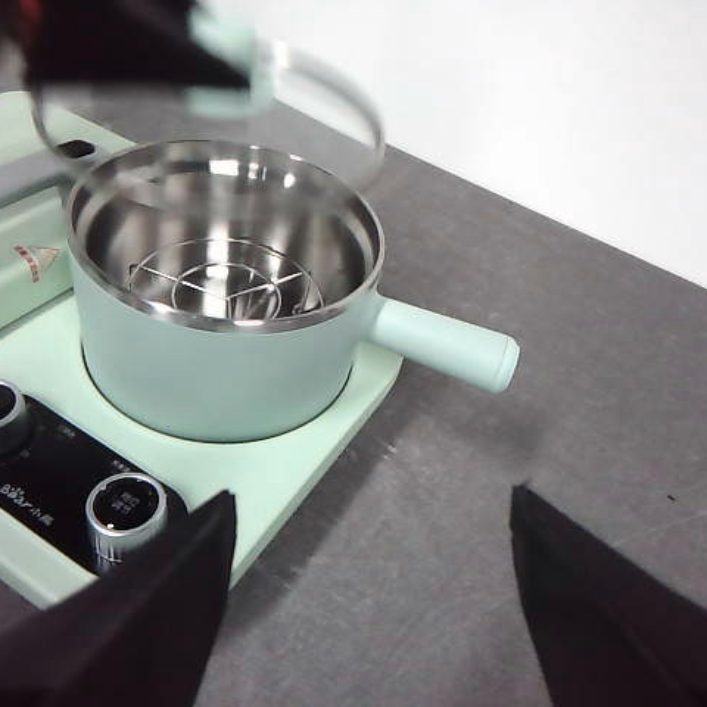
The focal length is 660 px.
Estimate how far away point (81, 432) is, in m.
0.329
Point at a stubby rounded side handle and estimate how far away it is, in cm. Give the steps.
Position in the image: (473, 354)
Endpoints: (375, 322), (514, 368)
Span in pixels = √((514 - 375)² + (368 - 322)²) = 146 px
Real span ≈ 7.6 cm
Depth = focal length × real span / span in pixels = 660 × 7.6 / 146 = 34.4 cm
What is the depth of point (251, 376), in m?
0.311
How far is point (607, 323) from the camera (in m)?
0.587
